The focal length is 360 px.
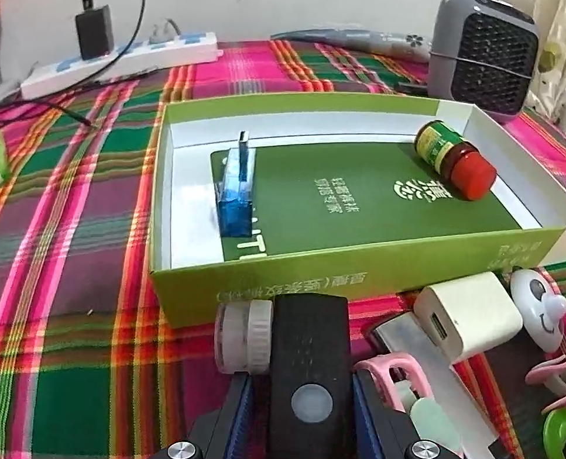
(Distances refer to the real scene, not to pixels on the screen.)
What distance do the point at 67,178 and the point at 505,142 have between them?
314 mm

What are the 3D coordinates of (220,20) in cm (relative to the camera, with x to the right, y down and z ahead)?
(-11.1, -37.1, 55.3)

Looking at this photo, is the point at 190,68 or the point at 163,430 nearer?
the point at 163,430

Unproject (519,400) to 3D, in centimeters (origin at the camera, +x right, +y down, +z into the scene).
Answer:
(10.2, 6.9, 11.7)

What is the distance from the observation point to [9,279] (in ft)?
0.505

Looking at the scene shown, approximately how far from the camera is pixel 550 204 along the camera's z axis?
19.3 centimetres

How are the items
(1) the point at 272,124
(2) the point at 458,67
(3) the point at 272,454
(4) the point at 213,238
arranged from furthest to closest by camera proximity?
(2) the point at 458,67 → (1) the point at 272,124 → (4) the point at 213,238 → (3) the point at 272,454

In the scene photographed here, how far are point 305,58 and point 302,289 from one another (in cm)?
37.7

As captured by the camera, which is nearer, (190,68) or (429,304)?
(429,304)

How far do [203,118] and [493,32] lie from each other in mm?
268

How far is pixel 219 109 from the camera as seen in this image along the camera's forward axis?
22.6 centimetres

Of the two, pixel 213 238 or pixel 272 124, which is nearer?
pixel 213 238

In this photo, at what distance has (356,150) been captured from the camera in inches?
9.50

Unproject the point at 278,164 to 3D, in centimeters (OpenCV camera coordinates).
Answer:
(-0.3, -4.1, 22.3)

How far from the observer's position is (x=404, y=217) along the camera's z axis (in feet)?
0.635

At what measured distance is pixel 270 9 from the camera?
21.96 inches

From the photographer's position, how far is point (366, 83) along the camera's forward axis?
1.182ft

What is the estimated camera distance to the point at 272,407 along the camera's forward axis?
0.100 meters

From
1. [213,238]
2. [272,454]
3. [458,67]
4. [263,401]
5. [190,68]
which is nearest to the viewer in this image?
[272,454]

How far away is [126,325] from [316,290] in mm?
81

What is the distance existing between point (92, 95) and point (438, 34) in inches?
13.82

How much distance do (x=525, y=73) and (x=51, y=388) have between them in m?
0.436

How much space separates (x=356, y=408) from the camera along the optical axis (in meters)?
0.096
